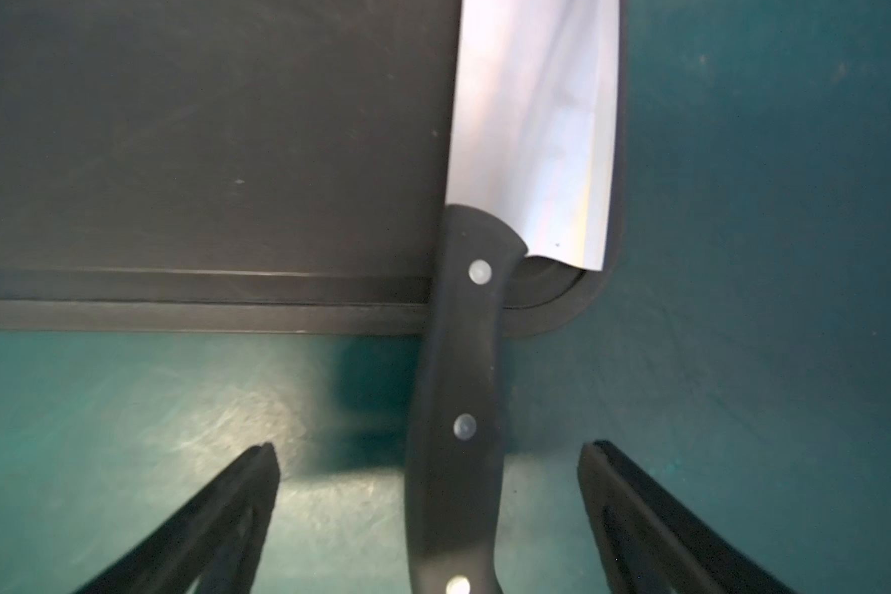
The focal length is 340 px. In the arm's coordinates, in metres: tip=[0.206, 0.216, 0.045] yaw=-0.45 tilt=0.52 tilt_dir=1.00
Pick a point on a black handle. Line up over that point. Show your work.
Black handle: at (456, 421)
Spot straight below the gripper: (419, 455)
Error right in the image ≈ 0.012 m
Error up in the image ≈ 0.009 m
Image right, in the arm's axes = (cos(yaw), sin(yaw)) = (cos(-0.45), sin(-0.45)) = (0.900, -0.435)
Image up, in the arm's axes = (-sin(yaw), cos(yaw)) = (0.435, 0.900)
Move = error right · image right + error up · image up = 0.012 · (0.900, -0.435) + 0.009 · (0.435, 0.900) = (0.015, 0.003) m
Goal = tip + move = (0.206, 0.216) + (0.015, 0.003) = (0.221, 0.219) m
Distance to move = √(0.015² + 0.003²) = 0.015 m
Already lined up (within 0.02 m)? 0.015 < 0.02, so yes
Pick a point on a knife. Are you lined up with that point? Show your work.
Knife: at (536, 76)
Spot straight below the gripper: (419, 455)
Error right in the image ≈ 0.046 m
Error up in the image ≈ 0.129 m
Image right, in the arm's axes = (cos(yaw), sin(yaw)) = (cos(-0.45), sin(-0.45)) = (0.900, -0.435)
Image up, in the arm's axes = (-sin(yaw), cos(yaw)) = (0.435, 0.900)
Move = error right · image right + error up · image up = 0.046 · (0.900, -0.435) + 0.129 · (0.435, 0.900) = (0.098, 0.096) m
Goal = tip + move = (0.206, 0.216) + (0.098, 0.096) = (0.304, 0.312) m
Distance to move = √(0.098² + 0.096²) = 0.137 m
Lined up (within 0.02 m)? 0.137 ≥ 0.02, so no
